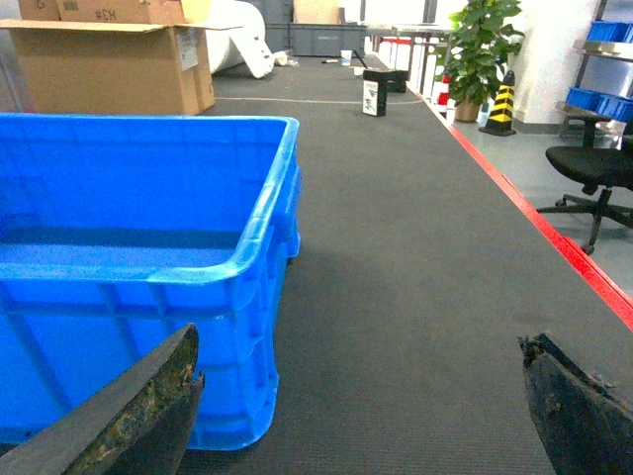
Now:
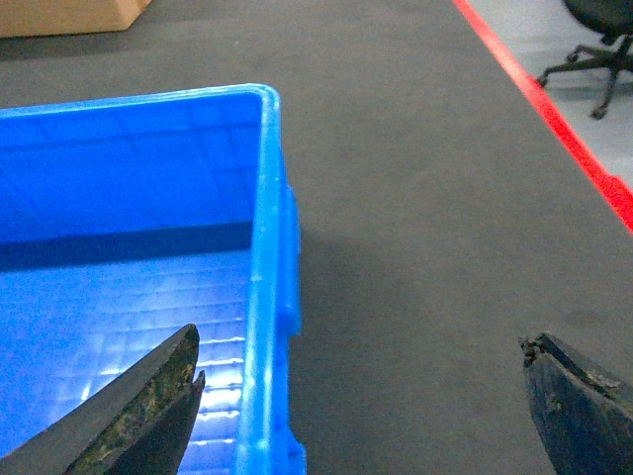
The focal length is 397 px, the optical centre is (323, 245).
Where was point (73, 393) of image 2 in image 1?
hidden
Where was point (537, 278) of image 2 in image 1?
[494, 292]
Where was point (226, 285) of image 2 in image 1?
hidden
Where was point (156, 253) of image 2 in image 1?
[180, 245]
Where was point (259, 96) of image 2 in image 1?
[285, 122]
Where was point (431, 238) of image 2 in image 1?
[408, 260]
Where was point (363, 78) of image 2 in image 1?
[368, 164]
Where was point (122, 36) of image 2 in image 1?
hidden
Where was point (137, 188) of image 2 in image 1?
[179, 188]
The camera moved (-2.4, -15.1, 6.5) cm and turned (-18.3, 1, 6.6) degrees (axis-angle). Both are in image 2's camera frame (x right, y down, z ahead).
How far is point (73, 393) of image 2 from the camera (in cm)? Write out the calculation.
Match in image 1: hidden, so can't triangulate
Depth by eye ≈ 34.3 cm
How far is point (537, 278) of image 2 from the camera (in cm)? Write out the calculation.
Match in image 1: (494, 292)
Lens distortion: small
With the camera's turn undone = (494, 292) rotated by (18.3, -1, -6.6) degrees = (486, 144)
Parallax in y = 144 − 278 = -134 px
Pixels from centre = 144 − 245 = -101 px
Depth = (focal length × move down − pixels from centre × move ahead) / parallax = (397 × (-15.1) − (-101) × 6.5) / (-134) = (-5994.7 − (-656.5)) / (-134) = -5338.2 / (-134) = 39.8 cm
